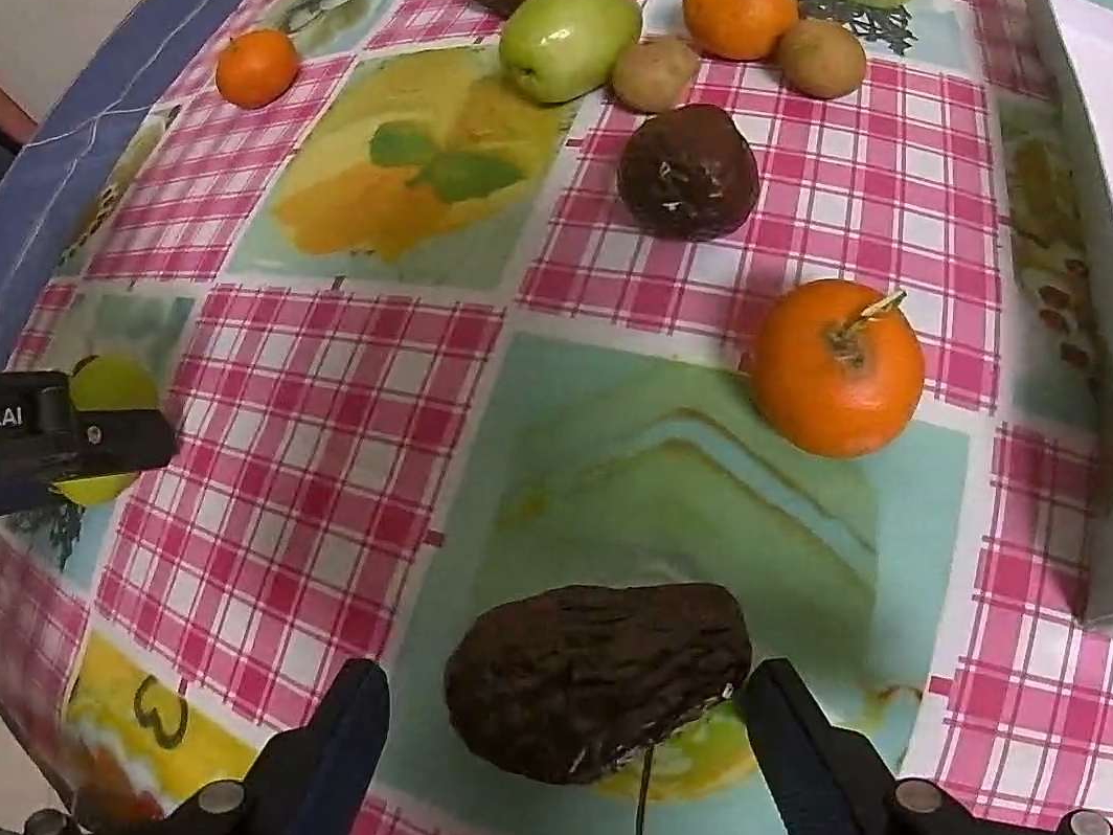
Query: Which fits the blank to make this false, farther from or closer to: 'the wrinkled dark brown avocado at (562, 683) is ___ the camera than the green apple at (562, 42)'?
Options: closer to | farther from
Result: farther from
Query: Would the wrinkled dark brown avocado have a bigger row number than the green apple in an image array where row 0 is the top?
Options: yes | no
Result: yes
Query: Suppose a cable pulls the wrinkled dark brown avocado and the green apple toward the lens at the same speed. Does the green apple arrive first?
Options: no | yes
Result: no
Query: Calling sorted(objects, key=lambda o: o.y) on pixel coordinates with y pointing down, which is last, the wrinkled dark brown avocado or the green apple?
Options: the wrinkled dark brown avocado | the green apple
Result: the wrinkled dark brown avocado
